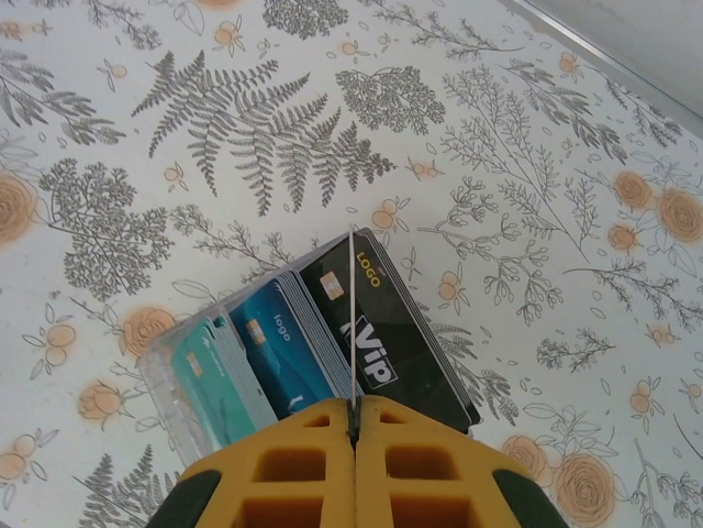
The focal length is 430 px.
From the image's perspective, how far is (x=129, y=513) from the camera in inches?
8.05

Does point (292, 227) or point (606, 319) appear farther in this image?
point (606, 319)

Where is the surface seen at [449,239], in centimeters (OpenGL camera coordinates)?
(6.0, 1.5, -27.0)

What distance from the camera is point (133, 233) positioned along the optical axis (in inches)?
9.29

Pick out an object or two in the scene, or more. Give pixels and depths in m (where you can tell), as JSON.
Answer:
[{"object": "thin credit card", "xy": [398, 319], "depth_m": 0.172}, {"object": "clear box", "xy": [165, 380]}]

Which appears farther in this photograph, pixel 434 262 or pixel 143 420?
pixel 434 262

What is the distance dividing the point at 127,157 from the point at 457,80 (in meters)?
0.219

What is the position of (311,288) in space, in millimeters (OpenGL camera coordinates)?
(-18, -11, -186)

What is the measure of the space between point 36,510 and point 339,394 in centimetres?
15.5

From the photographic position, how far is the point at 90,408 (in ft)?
0.695

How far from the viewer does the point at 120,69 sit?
25.7cm

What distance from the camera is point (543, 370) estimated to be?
260mm

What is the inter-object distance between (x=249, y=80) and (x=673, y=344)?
0.322 meters

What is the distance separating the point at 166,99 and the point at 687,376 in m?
0.370

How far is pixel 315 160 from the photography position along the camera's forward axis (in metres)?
0.266

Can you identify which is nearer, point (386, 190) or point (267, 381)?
point (267, 381)

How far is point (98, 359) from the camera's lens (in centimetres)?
21.8

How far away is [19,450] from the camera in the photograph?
203mm
